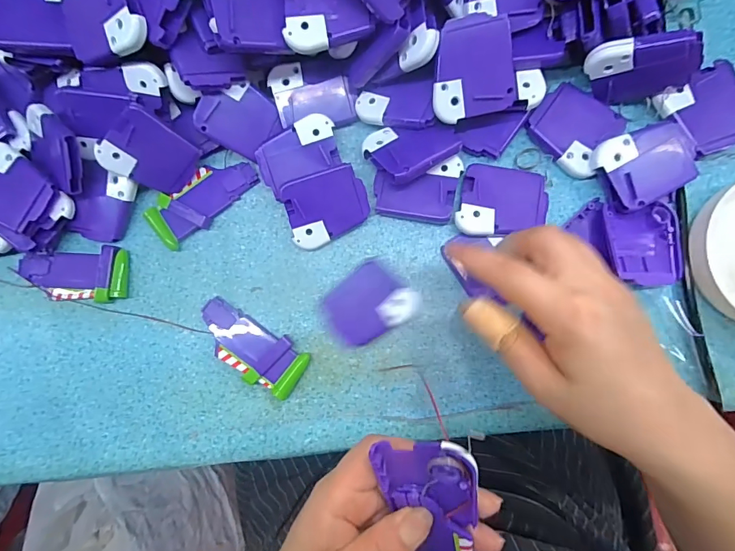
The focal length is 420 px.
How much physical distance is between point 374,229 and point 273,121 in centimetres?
11.4

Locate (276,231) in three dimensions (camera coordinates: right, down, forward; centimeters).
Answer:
(-7.3, -3.5, 32.6)

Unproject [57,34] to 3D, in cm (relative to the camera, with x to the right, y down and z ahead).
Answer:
(-21.2, -16.4, 27.5)

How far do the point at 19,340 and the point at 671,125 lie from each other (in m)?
0.520

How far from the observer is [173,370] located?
31.9cm

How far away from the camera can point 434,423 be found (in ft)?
1.030

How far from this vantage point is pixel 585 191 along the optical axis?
1.057ft

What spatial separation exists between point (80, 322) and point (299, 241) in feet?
0.621

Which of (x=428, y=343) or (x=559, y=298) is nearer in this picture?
(x=559, y=298)

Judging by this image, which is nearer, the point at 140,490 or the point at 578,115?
the point at 578,115

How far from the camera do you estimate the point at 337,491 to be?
0.222m

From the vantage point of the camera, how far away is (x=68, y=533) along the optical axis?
715 mm

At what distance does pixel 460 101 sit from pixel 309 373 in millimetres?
223

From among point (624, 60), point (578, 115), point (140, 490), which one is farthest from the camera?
point (140, 490)

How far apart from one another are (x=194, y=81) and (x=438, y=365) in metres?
0.268

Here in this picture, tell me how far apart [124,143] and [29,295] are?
0.152 meters

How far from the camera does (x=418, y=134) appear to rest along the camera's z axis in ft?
1.014

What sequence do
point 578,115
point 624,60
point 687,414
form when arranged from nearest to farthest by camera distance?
point 687,414 → point 624,60 → point 578,115

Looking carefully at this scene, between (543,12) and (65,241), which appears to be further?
(65,241)

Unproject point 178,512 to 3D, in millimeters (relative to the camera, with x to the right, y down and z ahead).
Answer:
(-320, 400, 690)

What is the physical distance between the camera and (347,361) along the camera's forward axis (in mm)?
317

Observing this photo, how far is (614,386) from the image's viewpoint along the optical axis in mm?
208

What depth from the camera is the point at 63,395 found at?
1.046 feet
